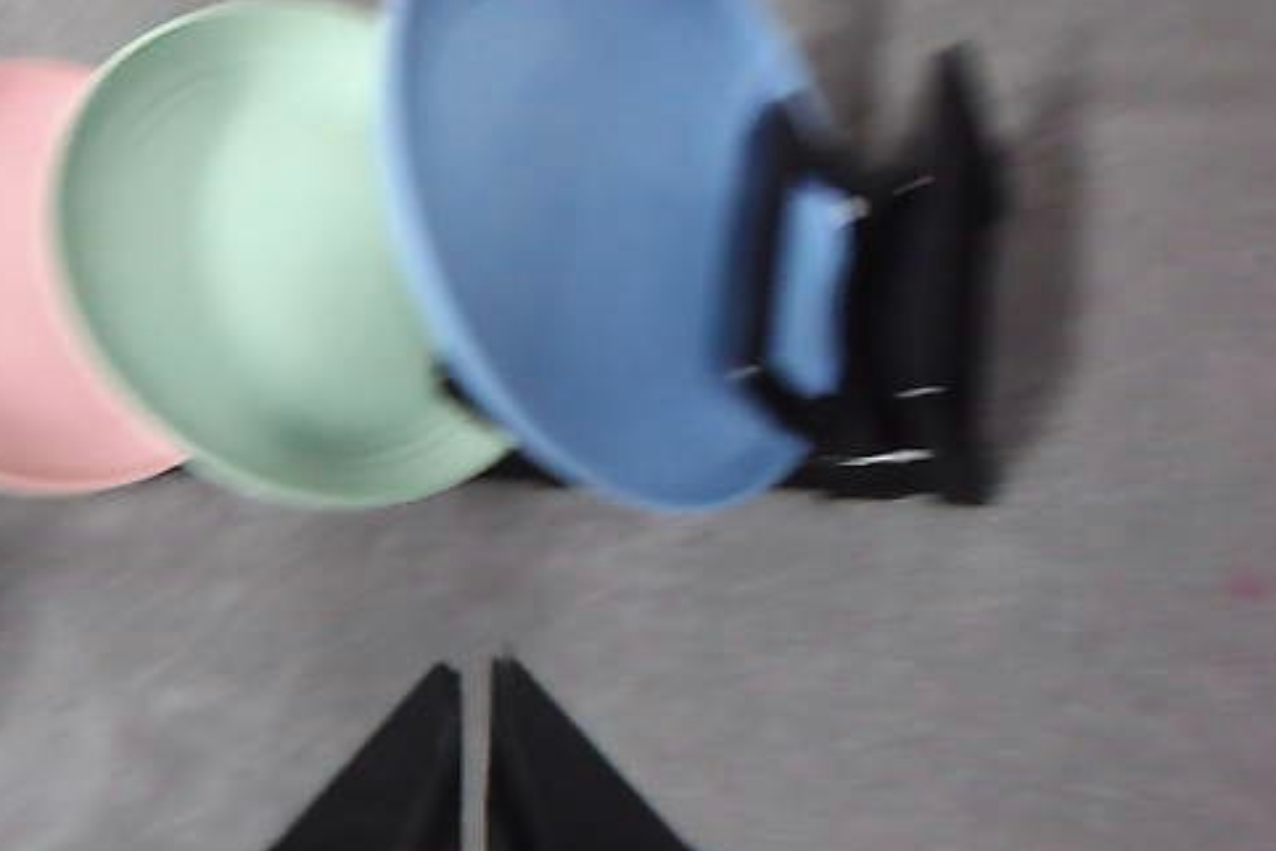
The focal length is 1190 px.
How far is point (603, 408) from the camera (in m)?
0.355
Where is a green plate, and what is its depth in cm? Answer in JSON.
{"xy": [228, 268], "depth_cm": 45.0}
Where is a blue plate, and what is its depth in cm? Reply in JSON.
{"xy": [587, 64], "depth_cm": 37.4}
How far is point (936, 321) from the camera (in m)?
0.322
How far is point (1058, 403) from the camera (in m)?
0.376
